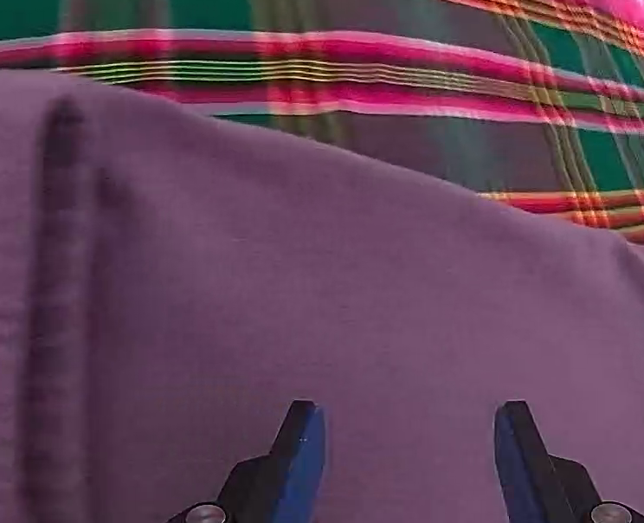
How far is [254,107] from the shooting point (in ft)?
0.608

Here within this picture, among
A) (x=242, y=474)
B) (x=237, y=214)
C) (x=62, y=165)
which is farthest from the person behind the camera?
(x=237, y=214)

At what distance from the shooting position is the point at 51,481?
105 millimetres

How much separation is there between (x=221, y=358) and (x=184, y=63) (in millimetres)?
109

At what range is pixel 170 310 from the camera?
5.30 inches

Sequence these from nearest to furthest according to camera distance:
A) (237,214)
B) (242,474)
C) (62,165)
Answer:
1. (242,474)
2. (62,165)
3. (237,214)

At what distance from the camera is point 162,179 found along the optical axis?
138 mm

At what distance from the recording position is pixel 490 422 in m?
0.162

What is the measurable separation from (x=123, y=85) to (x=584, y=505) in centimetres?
17.9

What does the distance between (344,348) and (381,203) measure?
0.047m

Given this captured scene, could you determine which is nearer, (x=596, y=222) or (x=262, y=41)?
(x=262, y=41)

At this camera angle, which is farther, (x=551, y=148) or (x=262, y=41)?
(x=551, y=148)

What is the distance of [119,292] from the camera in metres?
0.130

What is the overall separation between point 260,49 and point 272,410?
0.441ft

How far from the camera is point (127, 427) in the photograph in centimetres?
12.2

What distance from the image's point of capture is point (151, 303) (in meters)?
0.133

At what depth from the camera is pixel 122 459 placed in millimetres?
119

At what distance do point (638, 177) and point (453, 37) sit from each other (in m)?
0.136

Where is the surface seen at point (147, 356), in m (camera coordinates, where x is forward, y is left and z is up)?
(0.129, 0.045, -0.023)

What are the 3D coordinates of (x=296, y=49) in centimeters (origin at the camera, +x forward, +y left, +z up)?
(20.1, 1.2, 8.4)

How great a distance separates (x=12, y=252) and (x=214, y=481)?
2.93 inches

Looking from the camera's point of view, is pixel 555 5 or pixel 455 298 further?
pixel 555 5

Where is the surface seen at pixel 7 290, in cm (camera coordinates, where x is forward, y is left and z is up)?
(10.4, 7.1, -0.6)
